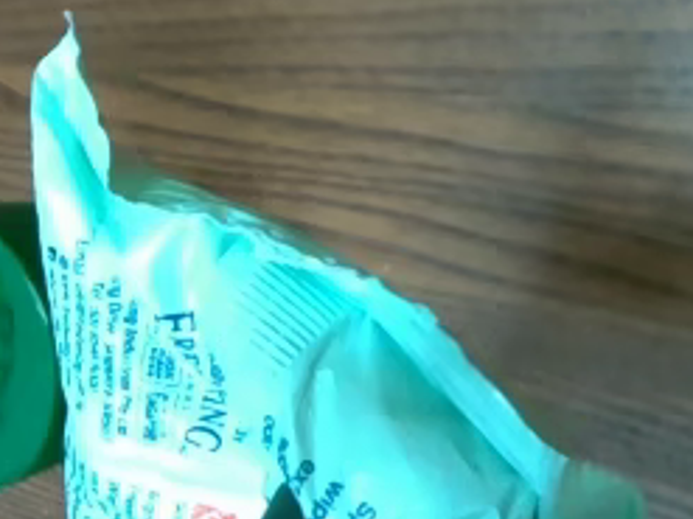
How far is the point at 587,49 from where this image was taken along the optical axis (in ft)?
0.718

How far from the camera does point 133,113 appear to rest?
0.288 m

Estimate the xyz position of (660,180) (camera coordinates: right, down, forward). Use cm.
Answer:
(7.6, -1.9, 21.5)

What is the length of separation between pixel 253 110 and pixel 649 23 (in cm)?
11.5

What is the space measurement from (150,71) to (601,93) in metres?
0.141

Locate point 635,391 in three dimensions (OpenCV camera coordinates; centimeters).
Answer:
(7.2, 3.3, 22.5)

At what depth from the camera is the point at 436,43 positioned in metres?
0.238

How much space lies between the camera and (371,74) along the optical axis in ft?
0.813

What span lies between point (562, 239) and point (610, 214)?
0.014 meters

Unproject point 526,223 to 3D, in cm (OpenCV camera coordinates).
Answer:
(4.7, -1.0, 23.2)

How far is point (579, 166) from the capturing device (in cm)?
22.4

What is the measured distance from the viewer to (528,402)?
238 mm

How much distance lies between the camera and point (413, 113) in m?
0.243

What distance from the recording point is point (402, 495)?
3.18 inches

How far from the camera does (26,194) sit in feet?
1.033
